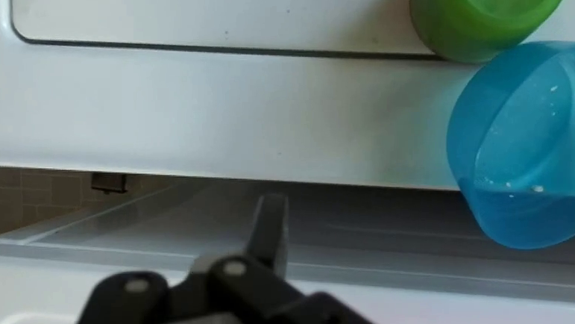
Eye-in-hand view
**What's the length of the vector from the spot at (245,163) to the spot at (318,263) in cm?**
9.1 cm

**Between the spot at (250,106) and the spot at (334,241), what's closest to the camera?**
the spot at (250,106)

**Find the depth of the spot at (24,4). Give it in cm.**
38.4 cm

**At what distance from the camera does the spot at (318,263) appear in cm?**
39.2 cm

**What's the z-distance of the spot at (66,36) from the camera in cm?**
38.2 cm

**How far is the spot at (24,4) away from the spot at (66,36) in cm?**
3.6 cm

